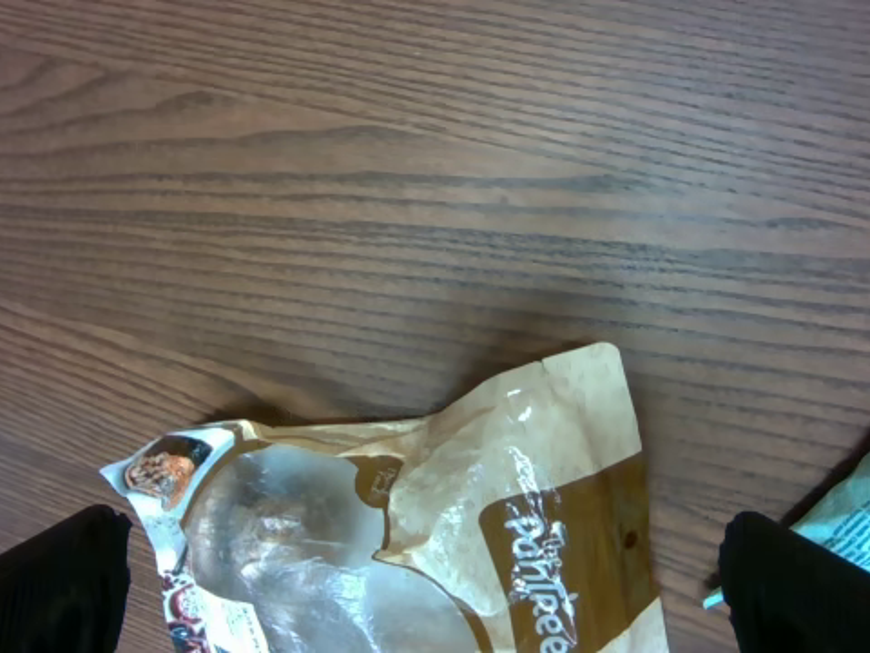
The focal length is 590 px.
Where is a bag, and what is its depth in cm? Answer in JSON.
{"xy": [446, 508], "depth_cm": 21.3}
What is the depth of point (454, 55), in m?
0.236
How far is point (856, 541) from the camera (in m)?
0.204
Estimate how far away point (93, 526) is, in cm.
8.6
